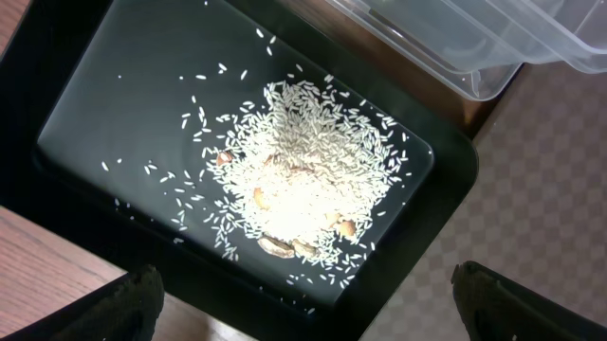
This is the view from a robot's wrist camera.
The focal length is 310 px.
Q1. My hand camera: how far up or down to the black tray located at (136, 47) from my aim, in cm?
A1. 5.6 cm up

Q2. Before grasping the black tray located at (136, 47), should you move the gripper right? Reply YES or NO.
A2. NO

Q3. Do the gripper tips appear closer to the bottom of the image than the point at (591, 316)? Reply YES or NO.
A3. NO

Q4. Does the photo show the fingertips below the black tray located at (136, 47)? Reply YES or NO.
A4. YES

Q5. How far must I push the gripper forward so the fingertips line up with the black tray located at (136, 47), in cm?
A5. roughly 14.8 cm

